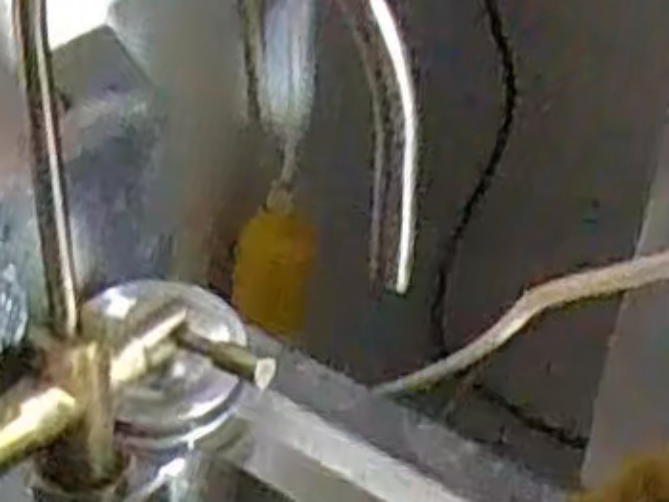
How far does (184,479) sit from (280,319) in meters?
0.230

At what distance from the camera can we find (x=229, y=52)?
68.7 cm

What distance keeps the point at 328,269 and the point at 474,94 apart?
26.8 cm

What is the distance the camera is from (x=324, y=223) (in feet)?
2.360

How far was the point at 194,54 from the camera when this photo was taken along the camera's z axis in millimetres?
680

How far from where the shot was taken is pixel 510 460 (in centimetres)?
55.6

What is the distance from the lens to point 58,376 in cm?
48.5

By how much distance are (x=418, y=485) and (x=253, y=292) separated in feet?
0.815

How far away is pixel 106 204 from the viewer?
57.2 centimetres

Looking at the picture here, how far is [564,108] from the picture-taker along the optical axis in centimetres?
90.4

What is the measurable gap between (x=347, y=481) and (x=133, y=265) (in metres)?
0.148

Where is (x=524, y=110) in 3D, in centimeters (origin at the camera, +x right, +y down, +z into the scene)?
(13.1, -9.8, 90.8)

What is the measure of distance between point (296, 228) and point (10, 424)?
0.925 feet

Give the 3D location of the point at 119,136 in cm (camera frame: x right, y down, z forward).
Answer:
(-9.7, -5.2, 56.1)

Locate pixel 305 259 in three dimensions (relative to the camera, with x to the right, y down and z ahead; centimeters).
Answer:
(-1.7, 0.5, 73.8)

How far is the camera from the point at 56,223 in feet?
1.512

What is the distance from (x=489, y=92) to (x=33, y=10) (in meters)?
0.576

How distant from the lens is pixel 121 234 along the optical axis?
1.927 ft
